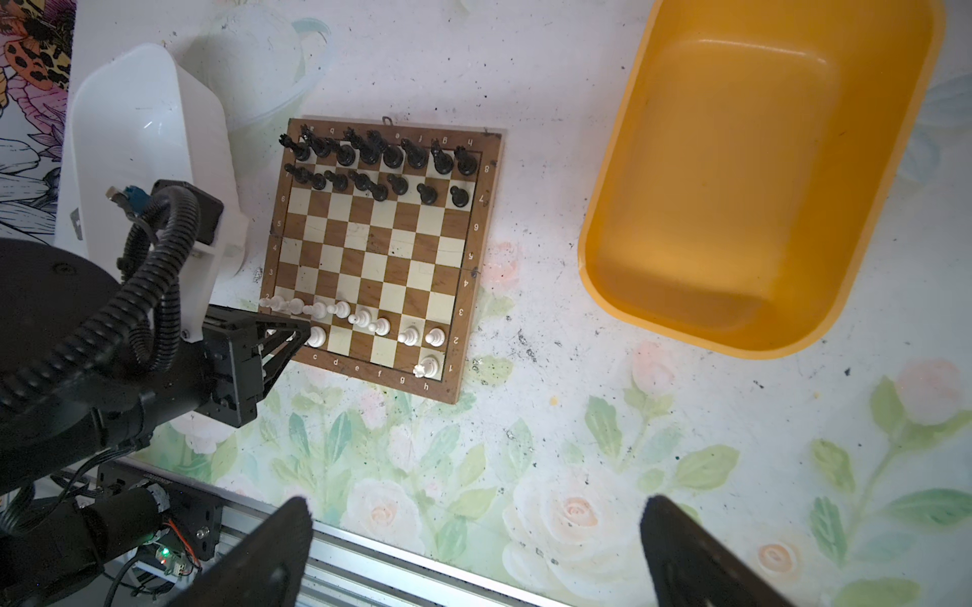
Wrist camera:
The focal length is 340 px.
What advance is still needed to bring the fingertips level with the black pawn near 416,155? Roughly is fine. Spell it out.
twenty-nine centimetres
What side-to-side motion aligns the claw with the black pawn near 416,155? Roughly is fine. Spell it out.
left five centimetres
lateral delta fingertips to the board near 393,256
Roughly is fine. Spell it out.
left eight centimetres
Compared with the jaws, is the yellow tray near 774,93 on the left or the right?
right
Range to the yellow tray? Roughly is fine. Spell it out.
twenty-seven centimetres
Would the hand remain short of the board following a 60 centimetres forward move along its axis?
no
